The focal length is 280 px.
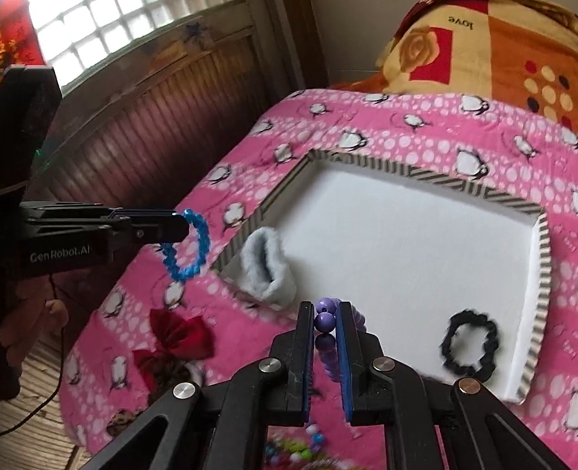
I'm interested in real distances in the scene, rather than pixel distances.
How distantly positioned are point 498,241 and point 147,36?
651 millimetres

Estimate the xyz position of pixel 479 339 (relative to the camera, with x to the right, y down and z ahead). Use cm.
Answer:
(16.9, 9.5, 19.4)

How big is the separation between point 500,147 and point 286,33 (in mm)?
631

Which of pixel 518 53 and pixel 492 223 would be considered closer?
pixel 492 223

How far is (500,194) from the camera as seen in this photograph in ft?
0.812

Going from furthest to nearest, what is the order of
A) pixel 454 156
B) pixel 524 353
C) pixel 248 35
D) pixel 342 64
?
pixel 342 64
pixel 248 35
pixel 454 156
pixel 524 353

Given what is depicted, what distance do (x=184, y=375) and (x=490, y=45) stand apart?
728mm

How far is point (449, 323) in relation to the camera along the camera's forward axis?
21.1cm

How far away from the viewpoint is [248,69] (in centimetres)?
61.0

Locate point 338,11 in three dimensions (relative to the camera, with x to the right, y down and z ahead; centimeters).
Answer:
(11.9, -64.3, 59.3)

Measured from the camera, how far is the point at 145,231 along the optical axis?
0.152 meters

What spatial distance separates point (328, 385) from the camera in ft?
0.707

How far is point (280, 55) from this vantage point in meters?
0.670

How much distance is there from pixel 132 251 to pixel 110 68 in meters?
0.363

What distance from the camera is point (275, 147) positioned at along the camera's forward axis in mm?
457

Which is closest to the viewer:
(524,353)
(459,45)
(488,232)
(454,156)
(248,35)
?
(524,353)

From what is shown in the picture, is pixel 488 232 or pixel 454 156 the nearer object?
pixel 488 232

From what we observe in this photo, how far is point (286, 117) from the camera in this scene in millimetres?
503

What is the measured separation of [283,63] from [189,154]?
392 mm

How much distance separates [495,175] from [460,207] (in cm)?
9.0

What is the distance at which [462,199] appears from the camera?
0.943 ft

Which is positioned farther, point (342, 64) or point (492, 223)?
point (342, 64)

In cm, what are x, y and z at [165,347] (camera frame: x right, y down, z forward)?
(-13.7, 12.0, 26.4)
